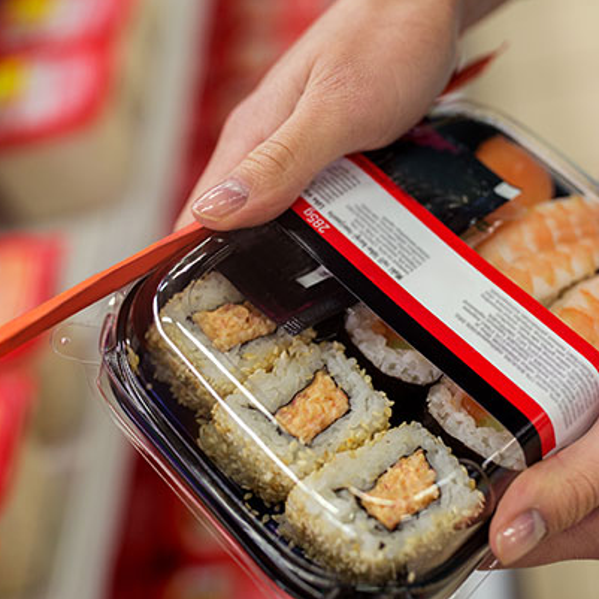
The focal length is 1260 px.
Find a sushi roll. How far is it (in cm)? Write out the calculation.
Pixel: (384, 507)
Edge pixels: (289, 535), (472, 481)
Size in pixels = √((472 - 289)² + (535 - 481)²) = 191 px
Physical size ≈ 5.8 cm
Depth = focal length · physical size / size in pixels = 1260 · 5.8 / 191 = 38.3 cm
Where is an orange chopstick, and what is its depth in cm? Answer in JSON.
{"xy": [51, 312], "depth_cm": 38.6}
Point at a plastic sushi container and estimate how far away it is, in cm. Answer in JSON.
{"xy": [389, 366], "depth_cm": 39.8}
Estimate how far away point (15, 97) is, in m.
0.757
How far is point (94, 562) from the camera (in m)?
0.654
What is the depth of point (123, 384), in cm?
40.5
